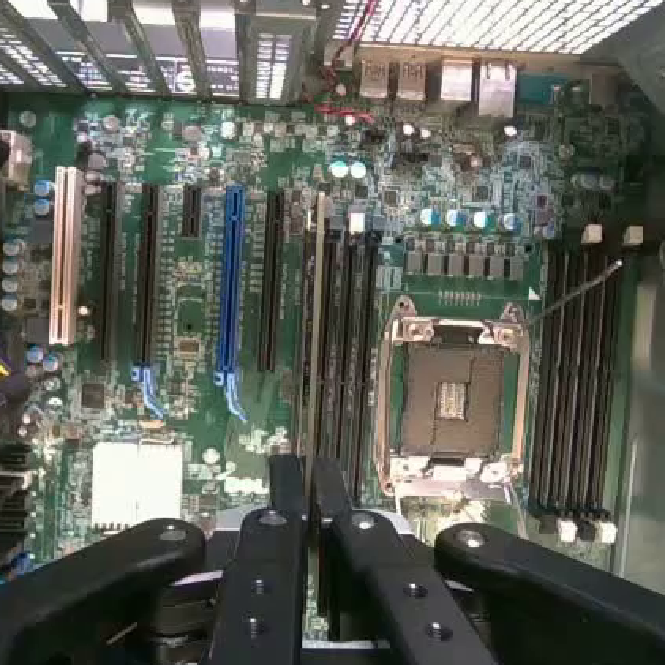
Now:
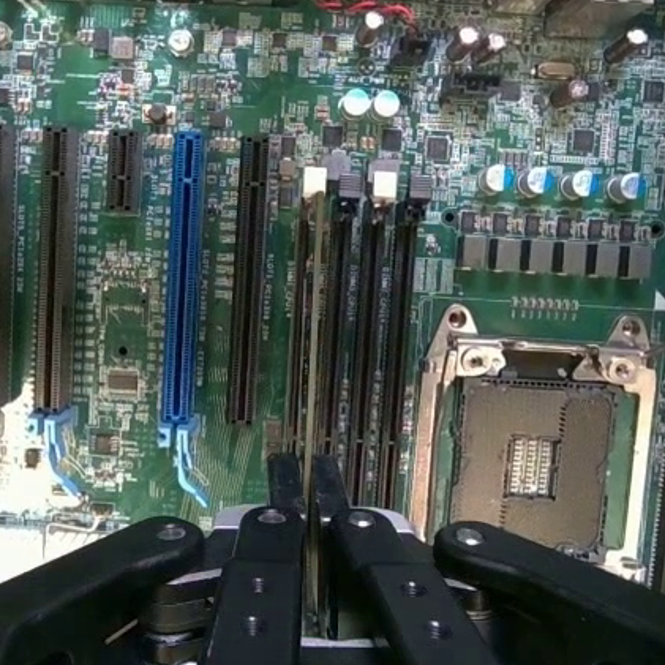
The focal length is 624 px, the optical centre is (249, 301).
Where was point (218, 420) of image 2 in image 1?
[252, 371]
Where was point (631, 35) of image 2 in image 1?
[506, 130]
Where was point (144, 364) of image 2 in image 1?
[203, 335]
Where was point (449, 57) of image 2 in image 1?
[397, 140]
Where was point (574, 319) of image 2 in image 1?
[477, 305]
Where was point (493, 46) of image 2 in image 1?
[423, 136]
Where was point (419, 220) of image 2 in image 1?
[378, 243]
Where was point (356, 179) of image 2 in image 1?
[339, 217]
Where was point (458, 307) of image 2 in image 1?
[404, 297]
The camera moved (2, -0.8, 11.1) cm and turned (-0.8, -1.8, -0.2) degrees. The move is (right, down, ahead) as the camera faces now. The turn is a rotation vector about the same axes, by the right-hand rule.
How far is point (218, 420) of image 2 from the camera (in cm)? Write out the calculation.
Match in image 1: (252, 371)
Lens distortion: small
With the camera's turn undone = (252, 371) rotated by (0.8, 1.8, 0.2) degrees = (271, 362)
Parallax in y = 362 − 420 = -58 px
Pixels from centre = 362 − 301 = 61 px
Depth = (focal length × move down − pixels from centre × move ahead) ÷ parallax = (624 × (-0.8) − 61 × 11.1) ÷ (-58) = (-499.2 − 677.1) ÷ (-58) = -1176.3 ÷ (-58) = 20.3 cm
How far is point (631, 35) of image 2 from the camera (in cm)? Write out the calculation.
Match in image 1: (506, 130)
Lens distortion: small
With the camera's turn undone = (506, 130) rotated by (0.8, 1.8, 0.2) degrees = (531, 119)
Parallax in x = 531 − 631 = -100 px
Pixels from centre = 531 − 249 = 282 px
Depth = (focal length × move right − pixels from centre × move ahead) ÷ parallax = (624 × 2 − 282 × 11.1) ÷ (-100) = (1248 − 3130.2) ÷ (-100) = -1882.2 ÷ (-100) = 18.8 cm
